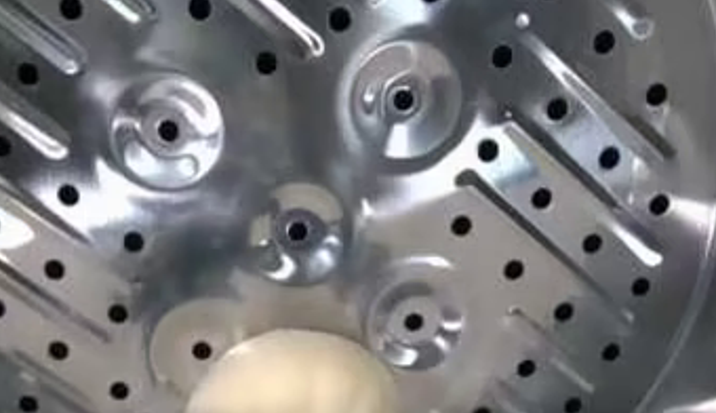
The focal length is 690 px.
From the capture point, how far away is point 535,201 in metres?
0.238

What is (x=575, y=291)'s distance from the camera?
24.5 cm

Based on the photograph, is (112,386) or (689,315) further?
(689,315)

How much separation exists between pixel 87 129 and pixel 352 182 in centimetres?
8.4

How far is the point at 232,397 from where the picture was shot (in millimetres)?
230

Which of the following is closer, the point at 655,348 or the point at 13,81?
the point at 13,81

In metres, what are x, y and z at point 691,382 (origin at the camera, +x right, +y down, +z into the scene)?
(0.110, 0.060, 0.246)

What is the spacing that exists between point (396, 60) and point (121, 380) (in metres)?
0.138

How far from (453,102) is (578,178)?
4.9 cm

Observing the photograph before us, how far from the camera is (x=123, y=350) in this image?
0.221 meters

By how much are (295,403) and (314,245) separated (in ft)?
0.171

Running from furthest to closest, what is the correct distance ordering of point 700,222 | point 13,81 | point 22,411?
point 700,222 → point 22,411 → point 13,81

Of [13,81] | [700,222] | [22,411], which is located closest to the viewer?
[13,81]

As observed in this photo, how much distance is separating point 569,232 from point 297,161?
0.306 feet

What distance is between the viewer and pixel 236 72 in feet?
0.682

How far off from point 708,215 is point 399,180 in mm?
105

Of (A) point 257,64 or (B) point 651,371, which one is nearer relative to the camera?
(A) point 257,64

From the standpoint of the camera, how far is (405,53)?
8.53 inches

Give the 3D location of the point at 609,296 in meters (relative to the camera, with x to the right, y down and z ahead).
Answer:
(0.084, 0.031, 0.248)

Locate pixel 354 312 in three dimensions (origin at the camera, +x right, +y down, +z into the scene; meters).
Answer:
(-0.002, 0.036, 0.232)

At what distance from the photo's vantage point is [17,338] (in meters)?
0.213

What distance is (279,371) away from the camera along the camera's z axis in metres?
0.218

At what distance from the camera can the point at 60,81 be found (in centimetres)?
19.8
